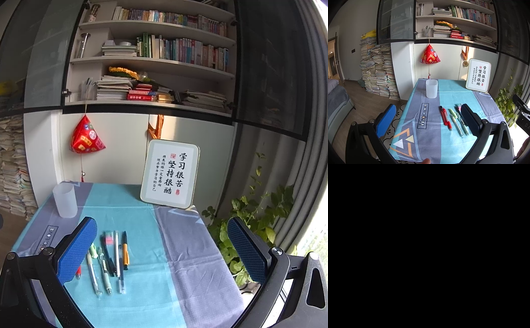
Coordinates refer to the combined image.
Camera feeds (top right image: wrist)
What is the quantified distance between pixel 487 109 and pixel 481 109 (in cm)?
5.2

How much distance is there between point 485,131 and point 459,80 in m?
0.654

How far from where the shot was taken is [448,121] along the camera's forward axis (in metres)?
0.312

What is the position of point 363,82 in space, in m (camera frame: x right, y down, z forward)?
(-1.444, -0.005, 1.245)

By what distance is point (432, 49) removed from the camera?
2.295ft

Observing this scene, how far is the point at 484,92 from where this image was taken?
486 millimetres

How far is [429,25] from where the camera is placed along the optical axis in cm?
70.5

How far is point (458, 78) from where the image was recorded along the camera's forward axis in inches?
34.54

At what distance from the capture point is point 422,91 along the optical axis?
20.57 inches

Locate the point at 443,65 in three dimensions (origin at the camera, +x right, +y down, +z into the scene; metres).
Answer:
(0.156, -0.184, 0.827)

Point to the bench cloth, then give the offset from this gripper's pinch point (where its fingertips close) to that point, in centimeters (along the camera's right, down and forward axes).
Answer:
[454, 145], offset (9.5, 20.3, 8.1)

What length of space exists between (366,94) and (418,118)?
155.2cm

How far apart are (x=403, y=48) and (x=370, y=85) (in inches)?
42.75

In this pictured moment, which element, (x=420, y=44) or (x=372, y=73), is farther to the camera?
(x=372, y=73)

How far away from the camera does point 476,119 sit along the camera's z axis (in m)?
0.065

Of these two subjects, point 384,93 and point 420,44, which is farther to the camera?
point 384,93

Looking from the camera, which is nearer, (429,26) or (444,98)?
(444,98)

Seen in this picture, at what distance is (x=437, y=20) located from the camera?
72.3 cm
